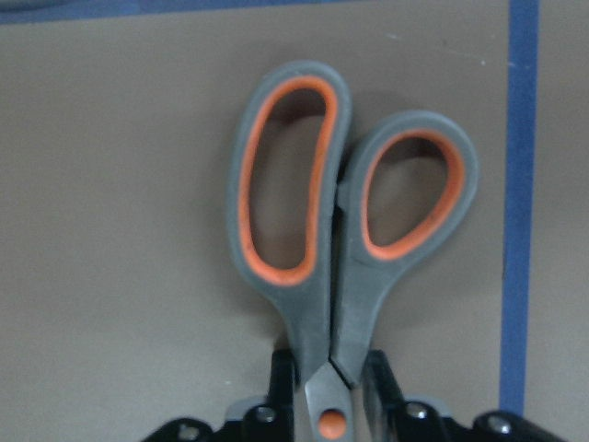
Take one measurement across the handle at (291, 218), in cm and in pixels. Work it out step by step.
True span ≈ 3.4 cm
Endpoints: (227, 213), (330, 222)
Apparent span = sqrt((330 - 227)^2 + (222 - 213)^2) = 103 px
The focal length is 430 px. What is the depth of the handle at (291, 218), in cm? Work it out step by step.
Distance from the camera = focal length * true span / apparent span = 430 * 3.4 / 103 = 14.2 cm
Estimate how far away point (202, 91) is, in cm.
13.4
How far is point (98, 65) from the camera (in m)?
0.13
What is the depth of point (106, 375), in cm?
15.0
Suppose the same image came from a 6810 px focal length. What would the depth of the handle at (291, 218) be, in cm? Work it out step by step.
Distance from the camera = focal length * true span / apparent span = 6810 * 3.4 / 103 = 224.8 cm
